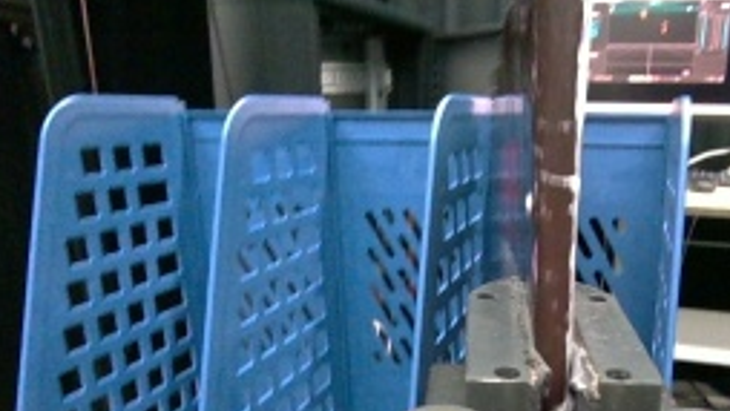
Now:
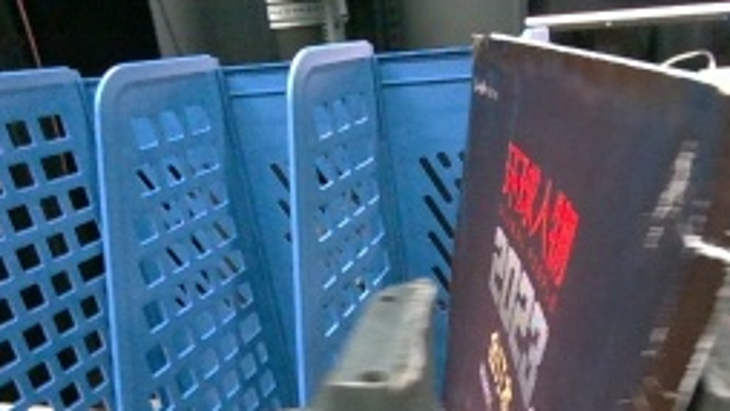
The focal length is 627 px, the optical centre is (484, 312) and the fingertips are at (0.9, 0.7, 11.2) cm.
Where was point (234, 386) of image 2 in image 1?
out of view
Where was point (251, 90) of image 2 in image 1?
[357, 137]
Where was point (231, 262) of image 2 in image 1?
[307, 309]
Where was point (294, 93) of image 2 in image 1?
[438, 137]
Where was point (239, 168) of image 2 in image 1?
[334, 213]
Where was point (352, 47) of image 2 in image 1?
[481, 102]
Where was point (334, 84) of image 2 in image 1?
[465, 135]
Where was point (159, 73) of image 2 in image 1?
[280, 109]
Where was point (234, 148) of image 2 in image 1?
[332, 192]
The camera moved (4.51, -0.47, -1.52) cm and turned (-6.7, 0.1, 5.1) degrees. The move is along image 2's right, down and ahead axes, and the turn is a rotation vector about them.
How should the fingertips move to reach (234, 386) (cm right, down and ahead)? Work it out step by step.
In image 1: out of view, so can't triangulate
Depth ≈ 32.9 cm
Right of the camera = (x − centre x) × depth ÷ focal length = (234 − 484) × 32.9 ÷ 627 = -13.1 cm
Down from the camera = (y − centre y) × depth ÷ focal length = (386 − 312) × 32.9 ÷ 627 = 3.9 cm
Offset = (right, down, depth) − fingertips = (-13.1, 3.9, 32.9) − (0.9, 0.7, 11.2) = (-14.0, 3.2, 21.7) cm
Would closing now pinch that exact spot? no
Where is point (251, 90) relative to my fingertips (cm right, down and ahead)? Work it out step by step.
In image 1: (357, 137)
Lens distortion: small
With the camera's turn undone = (357, 137) rotated by (6.7, -0.1, -5.1) degrees = (332, 68)
Shift in x = 332 − 251 = 81 px
Pixels from centre = 332 − 484 = -152 px
Depth = (focal length × move right − pixels from centre × move ahead) ÷ shift = (627 × 4.51 − (-152) × (-1.52)) ÷ 81 = (2827.77 − 231.04) ÷ 81 = 2596.73 ÷ 81 = 32.1 cm
Right of the camera ≈ -12.0 cm
Down from the camera ≈ -11.5 cm
Offset = (right, down, depth) − fingertips = (-12.0, -11.5, 32.1) − (0.9, 0.7, 11.2) = (-12.9, -12.2, 20.9) cm
Would closing now pinch that exact spot? no
